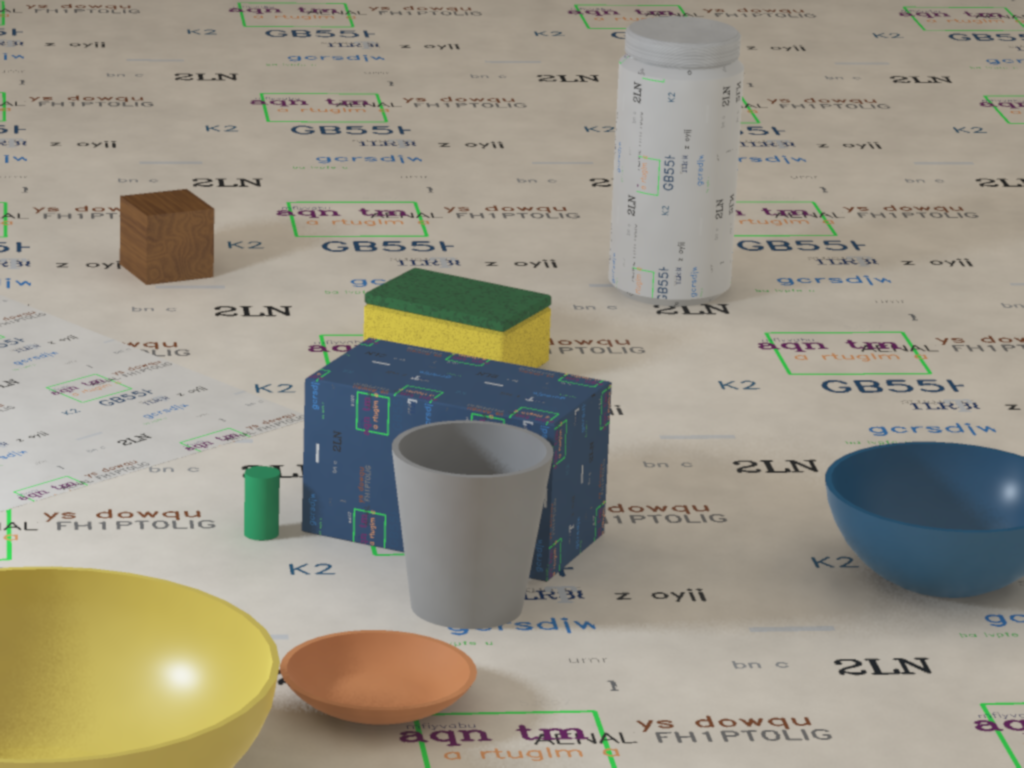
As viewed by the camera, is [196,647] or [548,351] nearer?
[196,647]

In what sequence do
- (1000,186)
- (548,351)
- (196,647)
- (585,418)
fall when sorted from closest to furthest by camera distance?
(196,647) → (585,418) → (548,351) → (1000,186)

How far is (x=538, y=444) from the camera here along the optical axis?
1723 millimetres

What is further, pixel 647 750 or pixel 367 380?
pixel 367 380

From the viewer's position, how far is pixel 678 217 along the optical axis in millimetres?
2130

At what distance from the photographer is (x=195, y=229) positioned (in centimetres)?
215.6

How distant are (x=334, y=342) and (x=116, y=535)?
11.94 inches

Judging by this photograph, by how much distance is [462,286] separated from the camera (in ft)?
6.724

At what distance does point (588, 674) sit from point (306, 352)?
1.436 ft

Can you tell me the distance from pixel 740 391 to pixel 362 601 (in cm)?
35.7

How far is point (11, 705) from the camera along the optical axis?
1.586 metres

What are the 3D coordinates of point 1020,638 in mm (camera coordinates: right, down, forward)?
(230, 115, 1725)

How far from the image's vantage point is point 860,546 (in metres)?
1.754

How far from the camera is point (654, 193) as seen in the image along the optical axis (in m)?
2.128

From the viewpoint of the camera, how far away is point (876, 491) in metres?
1.819

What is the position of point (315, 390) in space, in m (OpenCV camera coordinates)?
(-0.092, 0.003, 1.785)

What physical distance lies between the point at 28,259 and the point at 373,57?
51.4 cm
